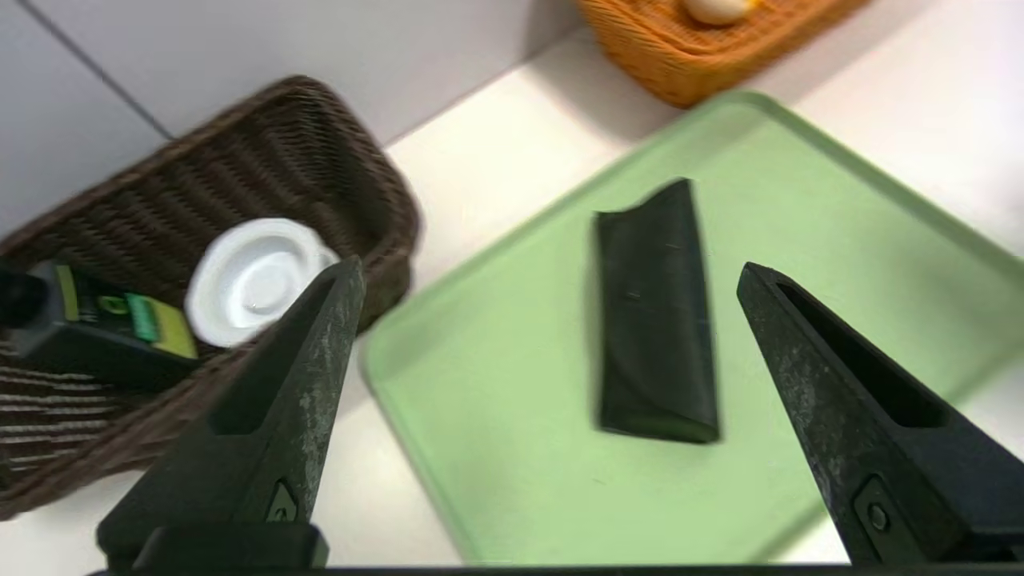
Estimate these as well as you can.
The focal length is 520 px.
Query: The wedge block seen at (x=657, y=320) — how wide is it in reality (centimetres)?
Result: 6.9 cm.
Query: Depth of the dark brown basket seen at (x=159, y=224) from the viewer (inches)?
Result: 15.3 in.
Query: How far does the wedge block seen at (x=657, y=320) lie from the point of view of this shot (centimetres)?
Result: 31.5 cm.
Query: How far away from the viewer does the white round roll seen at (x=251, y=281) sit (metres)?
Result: 0.384 m.
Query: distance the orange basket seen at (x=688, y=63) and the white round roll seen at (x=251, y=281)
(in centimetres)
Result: 35.0 cm.
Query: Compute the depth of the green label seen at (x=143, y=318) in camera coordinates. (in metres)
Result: 0.360 m.
